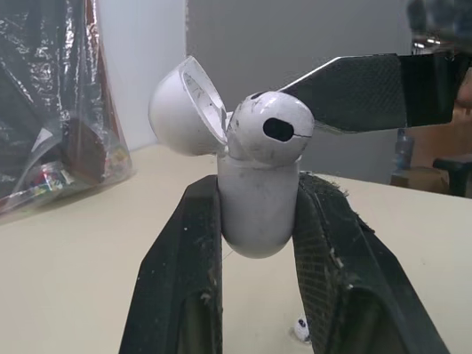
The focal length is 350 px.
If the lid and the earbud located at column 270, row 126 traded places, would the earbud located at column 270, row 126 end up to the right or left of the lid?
left
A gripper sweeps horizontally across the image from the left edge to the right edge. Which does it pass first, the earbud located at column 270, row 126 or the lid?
the lid
